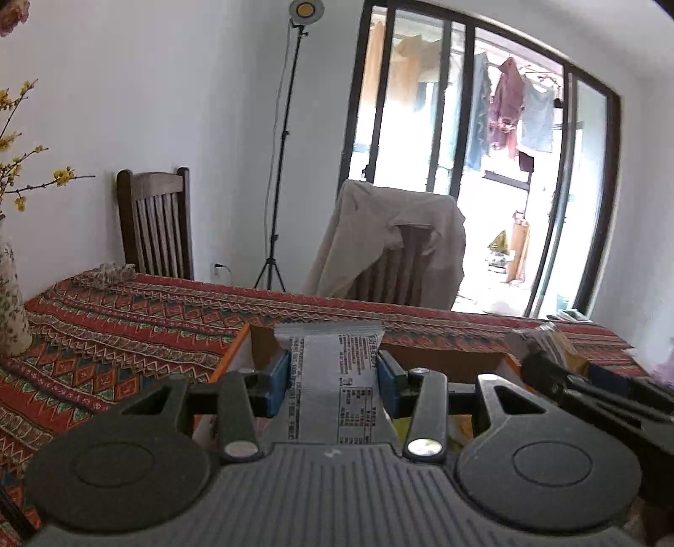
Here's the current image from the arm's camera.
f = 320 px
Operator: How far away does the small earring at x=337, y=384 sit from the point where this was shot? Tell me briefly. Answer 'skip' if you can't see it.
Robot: skip
Operator: Give the pixel coordinates of a silver snack pack. Answer 'skip' if you can't see it.
Robot: x=333, y=379
Operator: What's the z-distance of the orange box at x=230, y=358 from the camera? Tell me briefly. Answer 'skip' if you can't see it.
Robot: Roughly 281 mm from the viewpoint.
Operator: what is distance of pixel x=129, y=216 to the camera
Tell me briefly.
Robot: Pixel x=129, y=216 sits about 669 mm away.
Operator: Assess if pixel x=497, y=56 is at a larger distance from the camera than pixel x=463, y=370.
Robot: yes
